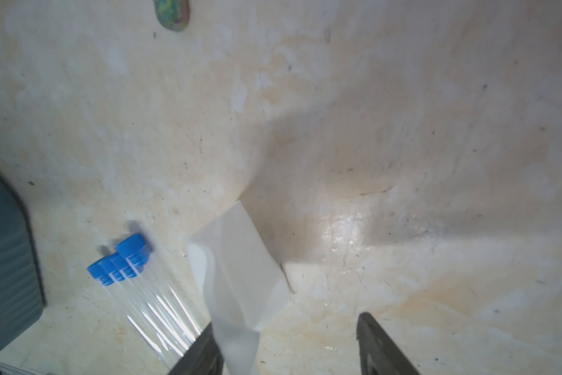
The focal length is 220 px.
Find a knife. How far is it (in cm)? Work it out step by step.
Pixel: (171, 5)
Endpoints: (154, 10), (189, 5)
Size in pixels = √((189 − 154)² + (10 − 5)²) = 35 px
Physical size ≈ 1.5 cm
Distance from the camera = focal length × physical size ÷ size in pixels = 220 × 1.5 ÷ 35 = 9.4 cm
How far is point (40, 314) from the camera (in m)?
0.263
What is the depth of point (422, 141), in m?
0.089
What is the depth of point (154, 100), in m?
0.118
